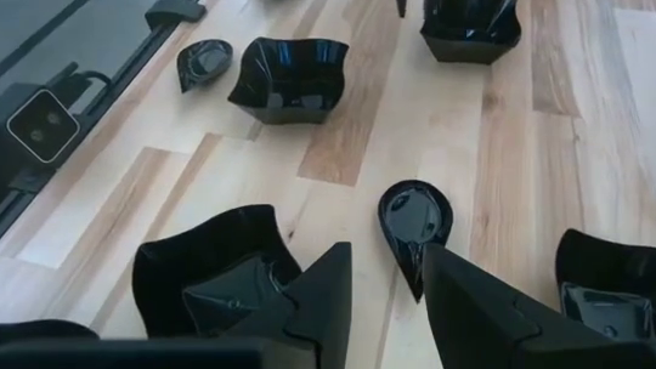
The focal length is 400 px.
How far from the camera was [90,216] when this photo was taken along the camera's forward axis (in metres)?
0.294

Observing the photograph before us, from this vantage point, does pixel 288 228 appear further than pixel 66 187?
No

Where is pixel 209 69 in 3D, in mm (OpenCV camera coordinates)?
(-107, -104, 367)

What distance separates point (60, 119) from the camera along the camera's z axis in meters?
0.315

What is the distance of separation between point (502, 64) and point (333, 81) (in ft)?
0.547

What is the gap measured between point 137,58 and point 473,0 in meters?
0.332

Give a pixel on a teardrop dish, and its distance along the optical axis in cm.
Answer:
(417, 219), 26.8 cm

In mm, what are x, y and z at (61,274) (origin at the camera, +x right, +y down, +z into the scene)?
(-176, 60, 268)

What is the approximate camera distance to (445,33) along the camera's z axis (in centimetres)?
36.7

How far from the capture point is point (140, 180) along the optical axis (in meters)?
0.311

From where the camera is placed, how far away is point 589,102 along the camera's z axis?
1.105ft

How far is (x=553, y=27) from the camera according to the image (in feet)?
1.323

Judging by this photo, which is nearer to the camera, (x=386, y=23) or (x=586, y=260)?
(x=586, y=260)

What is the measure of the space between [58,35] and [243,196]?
99.04 inches

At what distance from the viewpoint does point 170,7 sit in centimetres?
44.9

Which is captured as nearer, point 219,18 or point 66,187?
point 66,187

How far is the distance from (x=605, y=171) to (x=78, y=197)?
1.319 ft

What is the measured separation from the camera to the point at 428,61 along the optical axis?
0.380 meters
